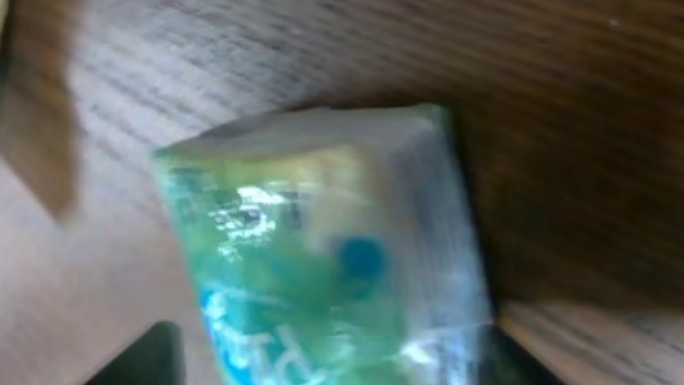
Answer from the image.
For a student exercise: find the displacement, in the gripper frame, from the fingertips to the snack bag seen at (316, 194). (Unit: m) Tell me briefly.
It's 0.00 m to the left, 0.03 m up and 0.00 m back.
